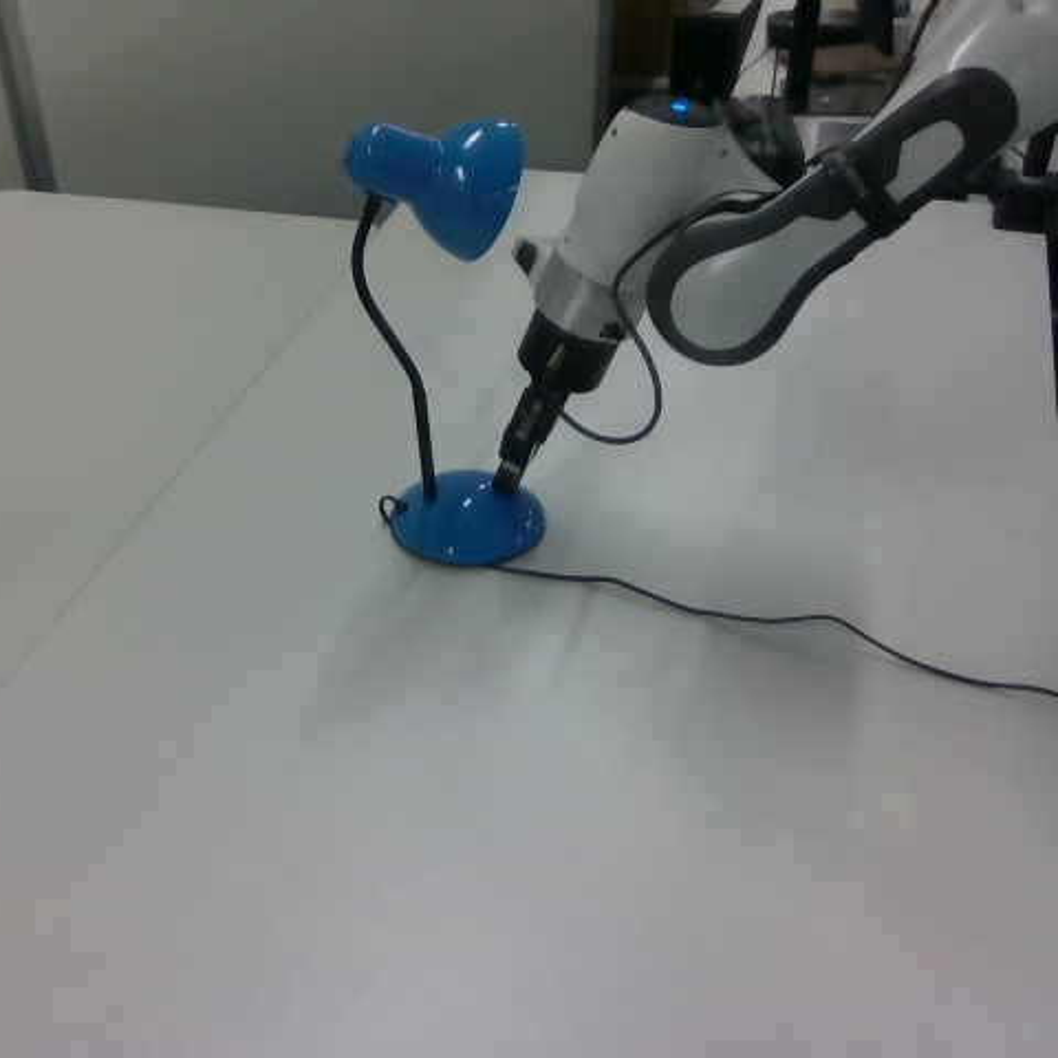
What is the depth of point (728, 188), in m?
0.978
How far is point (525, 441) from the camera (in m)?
1.089
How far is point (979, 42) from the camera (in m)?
0.834
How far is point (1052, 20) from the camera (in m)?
0.820
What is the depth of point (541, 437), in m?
1.131
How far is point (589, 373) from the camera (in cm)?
107.7
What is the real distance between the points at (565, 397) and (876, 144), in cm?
34.7
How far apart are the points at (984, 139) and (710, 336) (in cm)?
20.2
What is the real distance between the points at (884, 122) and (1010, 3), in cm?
9.9
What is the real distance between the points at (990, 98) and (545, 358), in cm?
36.7
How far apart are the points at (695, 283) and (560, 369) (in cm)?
18.2
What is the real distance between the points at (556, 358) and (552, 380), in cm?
2.0
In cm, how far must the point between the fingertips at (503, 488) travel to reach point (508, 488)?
1.9
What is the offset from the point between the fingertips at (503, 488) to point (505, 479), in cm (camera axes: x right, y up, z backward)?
-0.1, 0.7, 2.2
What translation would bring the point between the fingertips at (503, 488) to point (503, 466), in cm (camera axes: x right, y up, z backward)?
-0.3, 1.8, 2.8
